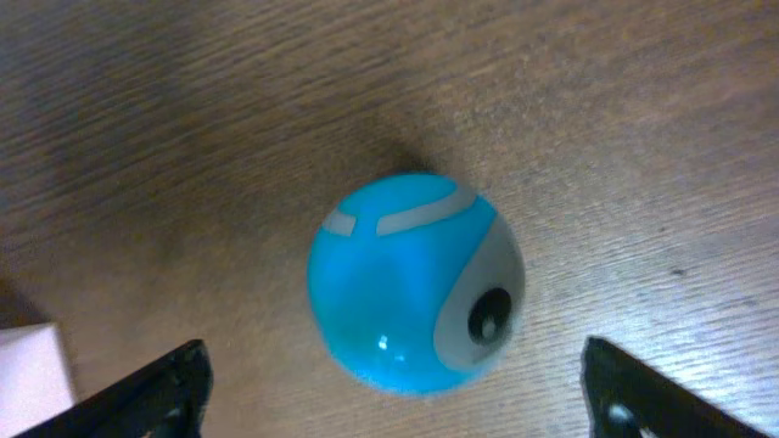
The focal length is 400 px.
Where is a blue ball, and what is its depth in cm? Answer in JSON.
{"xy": [418, 273], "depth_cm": 8.4}
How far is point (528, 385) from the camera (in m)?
0.141
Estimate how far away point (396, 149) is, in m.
0.139
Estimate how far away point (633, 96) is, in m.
0.128
